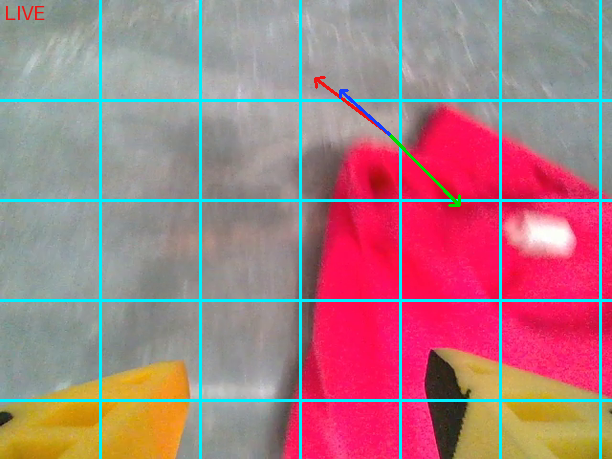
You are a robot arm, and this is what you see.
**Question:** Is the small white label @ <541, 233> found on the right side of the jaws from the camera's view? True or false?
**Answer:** True.

